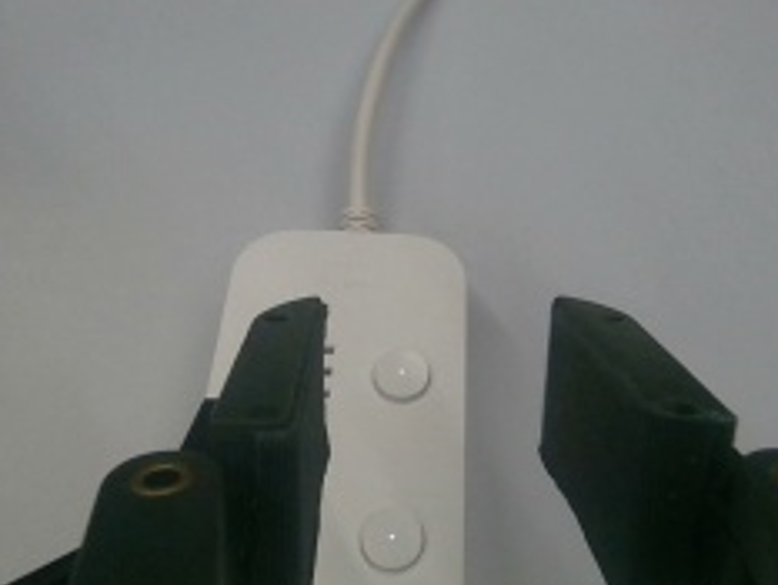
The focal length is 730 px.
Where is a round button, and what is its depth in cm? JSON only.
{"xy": [395, 536], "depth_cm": 16.7}
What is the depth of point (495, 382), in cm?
22.3
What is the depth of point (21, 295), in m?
0.24
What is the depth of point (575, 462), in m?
0.09
